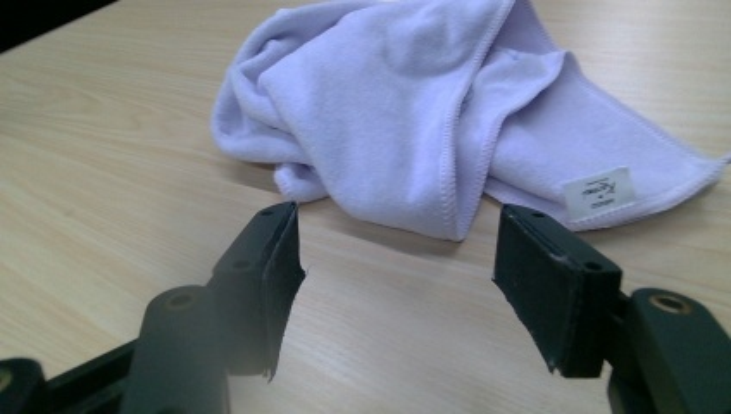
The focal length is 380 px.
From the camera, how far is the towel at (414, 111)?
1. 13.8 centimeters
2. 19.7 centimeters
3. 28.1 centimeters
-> 2. 19.7 centimeters
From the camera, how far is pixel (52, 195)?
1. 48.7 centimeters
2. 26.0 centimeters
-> 2. 26.0 centimeters
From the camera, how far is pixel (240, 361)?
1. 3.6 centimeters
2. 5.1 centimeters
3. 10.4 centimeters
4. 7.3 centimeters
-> 4. 7.3 centimeters
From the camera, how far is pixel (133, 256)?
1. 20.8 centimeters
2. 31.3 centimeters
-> 1. 20.8 centimeters
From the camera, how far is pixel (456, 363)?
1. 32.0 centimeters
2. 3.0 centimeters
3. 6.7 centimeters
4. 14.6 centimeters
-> 4. 14.6 centimeters
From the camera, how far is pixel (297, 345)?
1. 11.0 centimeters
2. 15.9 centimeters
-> 2. 15.9 centimeters
